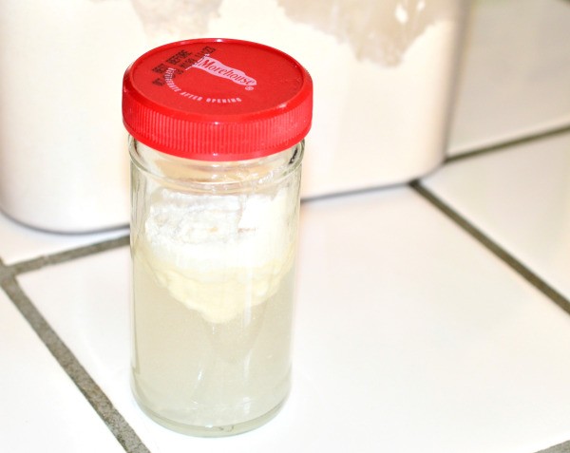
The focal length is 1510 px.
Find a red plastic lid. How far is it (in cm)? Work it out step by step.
Pixel: (218, 100)
Opposite edges: (123, 96), (311, 102)
Span in the image = sqrt((311 - 123)^2 + (102 - 96)^2) = 188 px
Actual span ≈ 6.2 cm
Distance from the camera = focal length * actual span / span in the image = 1510 * 6.2 / 188 = 49.8 cm
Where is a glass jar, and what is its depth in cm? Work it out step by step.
Pixel: (215, 231)
Opposite edges: (209, 433), (218, 40)
Span in the image = sqrt((218 - 209)^2 + (433 - 40)^2) = 393 px
Actual span ≈ 13.6 cm
Distance from the camera = focal length * actual span / span in the image = 1510 * 13.6 / 393 = 52.3 cm
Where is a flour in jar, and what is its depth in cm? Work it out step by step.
Pixel: (218, 249)
Opposite edges: (135, 245), (293, 253)
Span in the image = sqrt((293 - 135)^2 + (253 - 245)^2) = 158 px
Actual span ≈ 5.4 cm
Distance from the camera = focal length * actual span / span in the image = 1510 * 5.4 / 158 = 51.6 cm
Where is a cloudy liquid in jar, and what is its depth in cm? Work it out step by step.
Pixel: (214, 308)
Opposite edges: (202, 433), (225, 196)
Span in the image = sqrt((225 - 202)^2 + (433 - 196)^2) = 238 px
Actual span ≈ 8.4 cm
Distance from the camera = focal length * actual span / span in the image = 1510 * 8.4 / 238 = 53.3 cm
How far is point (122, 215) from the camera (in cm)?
64.2
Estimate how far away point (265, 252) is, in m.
0.521
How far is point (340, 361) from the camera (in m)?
0.585
